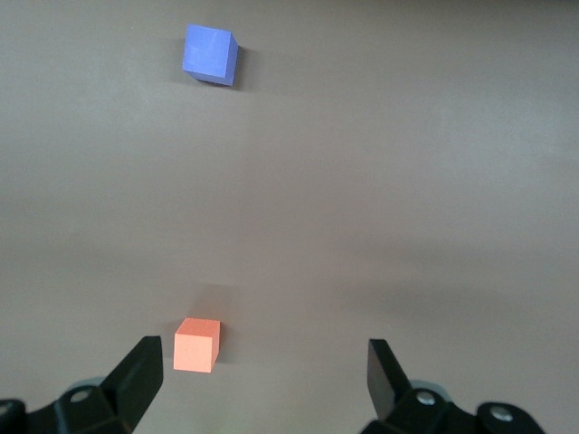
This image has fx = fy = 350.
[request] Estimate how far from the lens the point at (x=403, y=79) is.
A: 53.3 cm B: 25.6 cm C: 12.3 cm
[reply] A
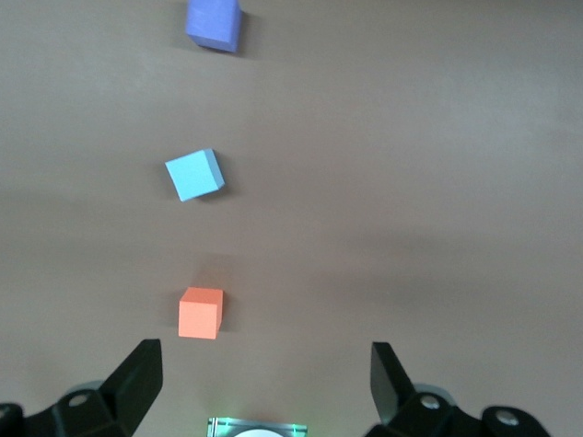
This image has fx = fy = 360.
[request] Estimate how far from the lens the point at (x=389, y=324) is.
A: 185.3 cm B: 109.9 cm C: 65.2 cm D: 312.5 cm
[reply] C
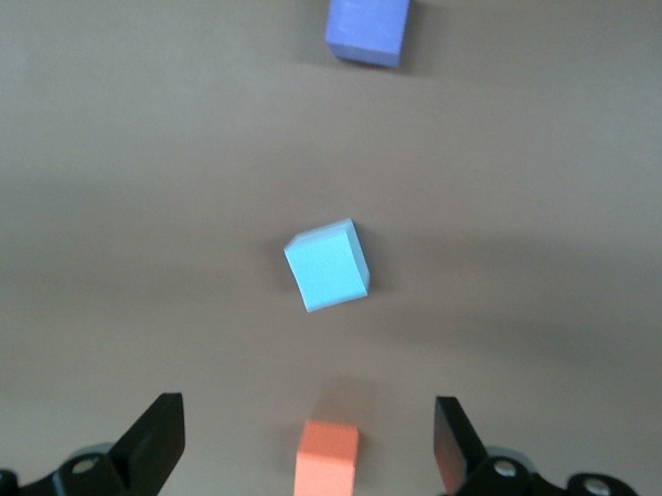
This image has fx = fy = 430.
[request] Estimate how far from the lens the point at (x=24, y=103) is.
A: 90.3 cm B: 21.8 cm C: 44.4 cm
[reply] C
